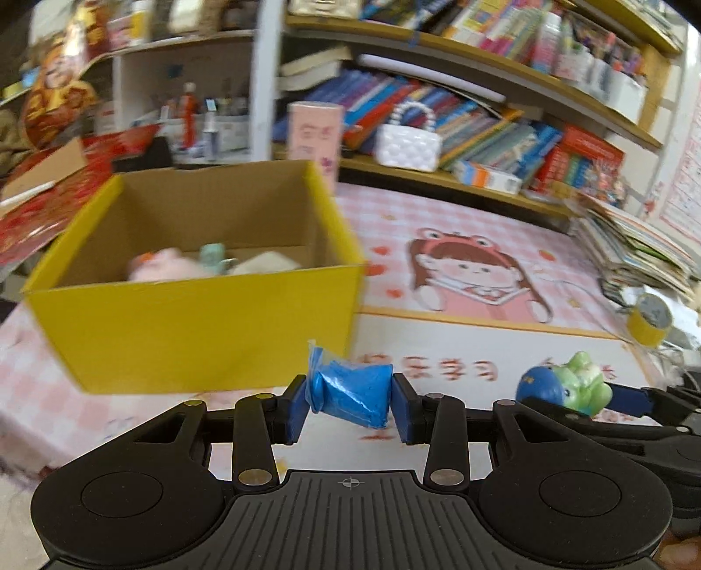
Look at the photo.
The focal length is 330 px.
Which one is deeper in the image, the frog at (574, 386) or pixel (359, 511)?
the frog at (574, 386)

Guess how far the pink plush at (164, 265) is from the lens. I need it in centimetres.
20.7 cm

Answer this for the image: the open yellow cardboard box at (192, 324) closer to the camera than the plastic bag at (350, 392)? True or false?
false

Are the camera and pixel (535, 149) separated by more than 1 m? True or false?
false

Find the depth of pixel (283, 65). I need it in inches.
20.3 in

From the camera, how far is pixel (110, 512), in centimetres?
3.9 cm

